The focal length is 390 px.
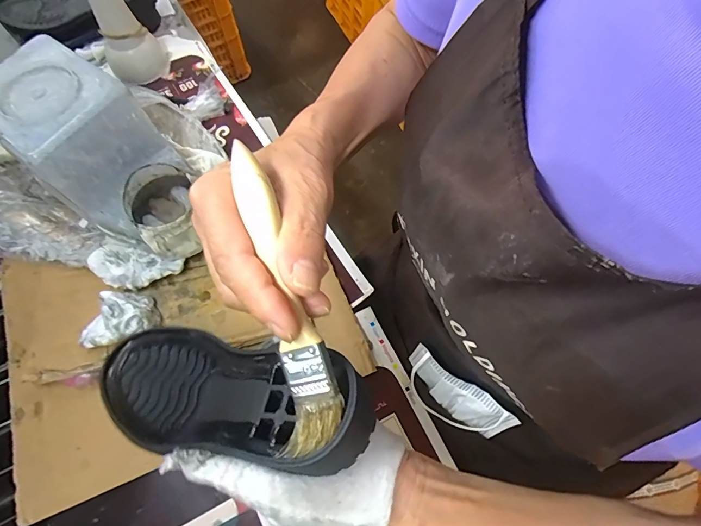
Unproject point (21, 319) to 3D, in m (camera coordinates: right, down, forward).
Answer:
(-0.323, 0.056, 0.387)

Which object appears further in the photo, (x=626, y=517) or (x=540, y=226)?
(x=626, y=517)

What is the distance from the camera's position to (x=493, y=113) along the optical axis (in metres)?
0.20

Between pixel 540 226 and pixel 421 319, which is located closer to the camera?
pixel 540 226

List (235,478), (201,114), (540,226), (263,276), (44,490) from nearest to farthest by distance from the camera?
(540,226)
(263,276)
(235,478)
(44,490)
(201,114)

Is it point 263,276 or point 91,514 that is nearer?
point 263,276

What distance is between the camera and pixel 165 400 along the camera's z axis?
258mm

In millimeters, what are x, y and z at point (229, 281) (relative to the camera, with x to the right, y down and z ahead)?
(-53, 8, 171)

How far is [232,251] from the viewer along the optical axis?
0.556 feet

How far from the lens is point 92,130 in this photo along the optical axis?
1.055 feet

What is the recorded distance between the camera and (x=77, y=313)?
0.38 meters

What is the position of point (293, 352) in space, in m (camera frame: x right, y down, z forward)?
(-0.026, 0.040, 0.177)

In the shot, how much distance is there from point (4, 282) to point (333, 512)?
0.42 metres

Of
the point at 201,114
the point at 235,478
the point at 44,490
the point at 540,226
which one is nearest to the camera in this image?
the point at 540,226

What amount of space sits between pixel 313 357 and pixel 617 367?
0.13m

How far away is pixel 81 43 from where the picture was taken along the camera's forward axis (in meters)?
0.53

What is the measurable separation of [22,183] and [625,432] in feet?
1.87

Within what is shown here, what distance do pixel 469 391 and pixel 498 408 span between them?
0.93 inches

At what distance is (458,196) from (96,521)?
1.280ft

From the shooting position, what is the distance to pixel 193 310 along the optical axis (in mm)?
378

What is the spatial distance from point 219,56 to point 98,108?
4.128 feet

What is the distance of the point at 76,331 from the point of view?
37.1 centimetres

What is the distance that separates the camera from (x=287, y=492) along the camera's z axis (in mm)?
190
